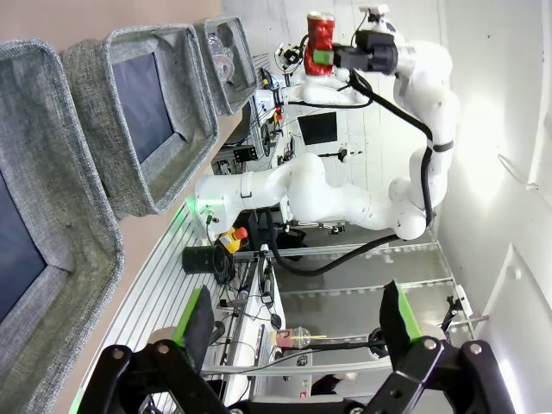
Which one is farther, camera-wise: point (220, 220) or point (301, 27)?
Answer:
point (301, 27)
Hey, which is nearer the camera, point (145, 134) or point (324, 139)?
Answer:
point (145, 134)
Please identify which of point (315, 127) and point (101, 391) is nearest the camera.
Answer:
point (101, 391)
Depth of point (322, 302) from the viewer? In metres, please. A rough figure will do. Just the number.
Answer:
3.3
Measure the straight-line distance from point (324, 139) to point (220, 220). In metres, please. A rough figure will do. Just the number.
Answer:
2.2
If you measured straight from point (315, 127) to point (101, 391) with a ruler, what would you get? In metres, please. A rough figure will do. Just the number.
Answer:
2.9
